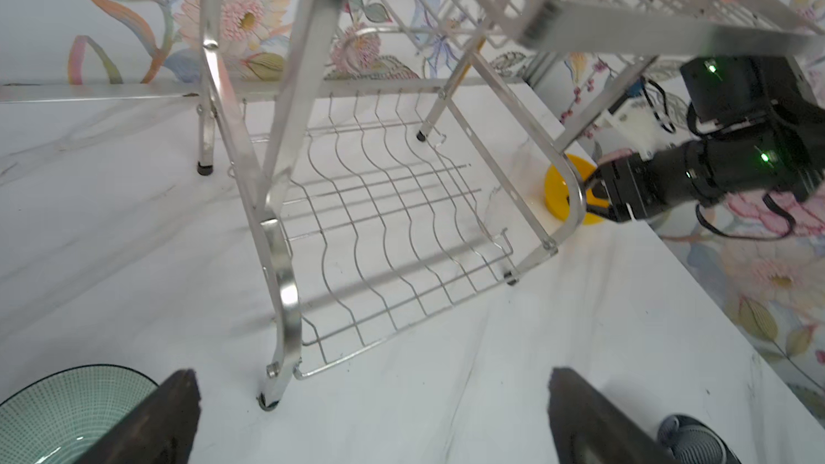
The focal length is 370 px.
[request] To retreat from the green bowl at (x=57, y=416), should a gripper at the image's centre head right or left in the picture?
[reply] right
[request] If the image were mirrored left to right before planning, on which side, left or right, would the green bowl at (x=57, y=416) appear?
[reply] right
